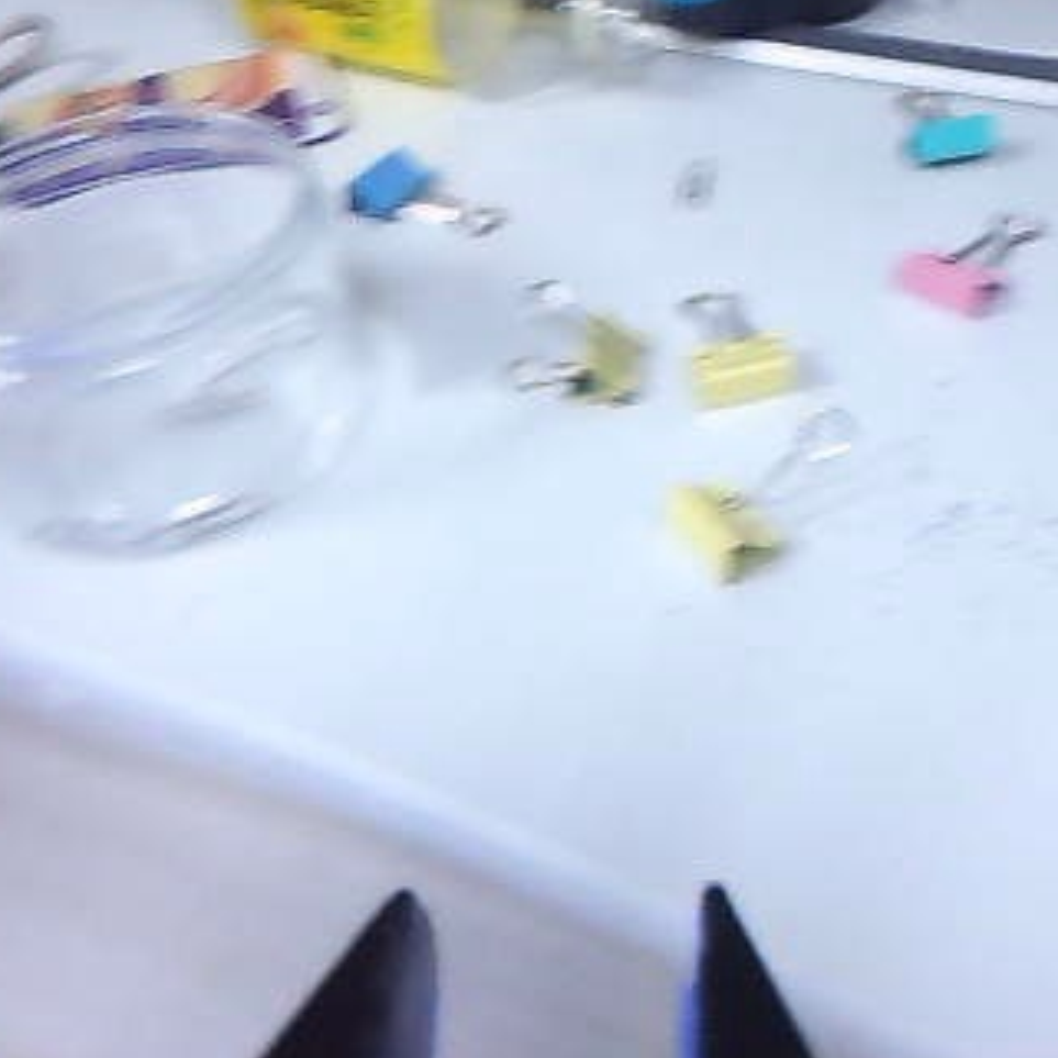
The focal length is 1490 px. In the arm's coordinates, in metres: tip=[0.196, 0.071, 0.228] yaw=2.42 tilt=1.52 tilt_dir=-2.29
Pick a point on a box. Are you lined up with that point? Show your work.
Box: at (136, 331)
Going straight down, the gripper lands: below the image
Error right in the image ≈ -0.137 m
Error up in the image ≈ 0.230 m
Image right, in the arm's axes = (cos(yaw), sin(yaw)) = (cos(2.42), sin(2.42)) = (-0.751, 0.661)
Image up, in the arm's axes = (-sin(yaw), cos(yaw)) = (-0.661, -0.751)
Move = error right · image right + error up · image up = -0.137 · (-0.751, 0.661) + 0.230 · (-0.661, -0.751) = (-0.049, -0.263) m
Goal = tip + move = (0.196, 0.071) + (-0.049, -0.263) = (0.147, -0.192) m
Length of the move = √((-0.049)² + (-0.263)²) = 0.268 m
Lined up (within 0.02 m)? 0.268 ≥ 0.02, so no
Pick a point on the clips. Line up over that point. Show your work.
Clips: at (601, 357)
Going straight down, the gripper lands: below the image
Error right in the image ≈ -0.034 m
Error up in the image ≈ 0.266 m
Image right, in the arm's axes = (cos(yaw), sin(yaw)) = (cos(2.42), sin(2.42)) = (-0.751, 0.661)
Image up, in the arm's axes = (-sin(yaw), cos(yaw)) = (-0.661, -0.751)
Move = error right · image right + error up · image up = -0.034 · (-0.751, 0.661) + 0.266 · (-0.661, -0.751) = (-0.150, -0.222) m
Goal = tip + move = (0.196, 0.071) + (-0.150, -0.222) = (0.046, -0.151) m
Length of the move = √((-0.150)² + (-0.222)²) = 0.268 m
Lined up already (within 0.02 m)? 0.268 ≥ 0.02, so no
